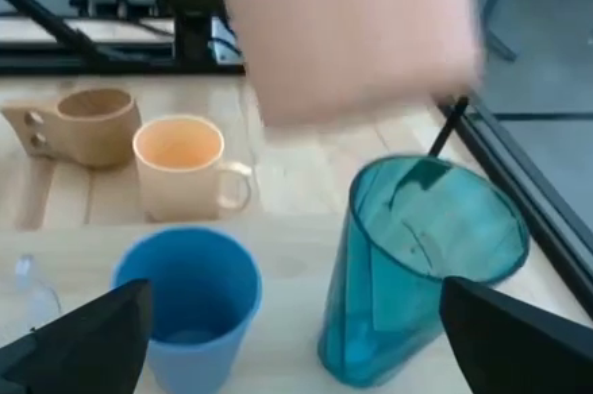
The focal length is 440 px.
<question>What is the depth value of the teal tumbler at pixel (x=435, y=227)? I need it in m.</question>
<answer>0.262</answer>
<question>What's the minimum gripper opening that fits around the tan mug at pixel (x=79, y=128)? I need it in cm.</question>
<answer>7.8</answer>
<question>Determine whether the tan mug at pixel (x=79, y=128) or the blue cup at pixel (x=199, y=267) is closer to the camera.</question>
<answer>blue cup</answer>
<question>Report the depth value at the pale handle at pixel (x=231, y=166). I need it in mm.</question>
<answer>418</answer>
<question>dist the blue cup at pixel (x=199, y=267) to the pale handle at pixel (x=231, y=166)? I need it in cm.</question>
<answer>15.7</answer>
